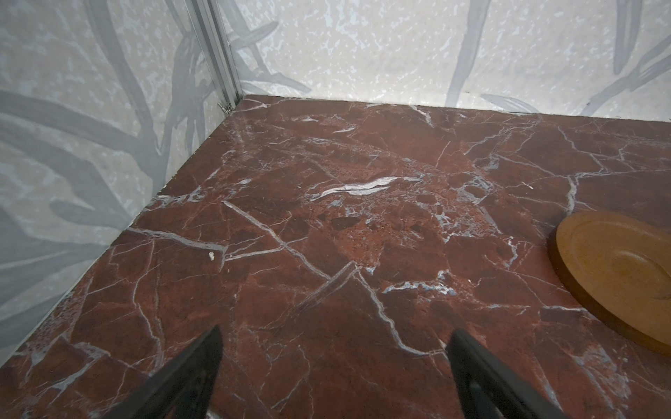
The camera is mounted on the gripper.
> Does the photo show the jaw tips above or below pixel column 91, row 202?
Below
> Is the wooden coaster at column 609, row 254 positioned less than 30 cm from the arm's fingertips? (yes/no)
Yes
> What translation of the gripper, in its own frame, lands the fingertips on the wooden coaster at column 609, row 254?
22.1 cm right / 2.7 cm down / 8.9 cm forward
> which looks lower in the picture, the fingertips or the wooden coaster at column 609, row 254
The fingertips
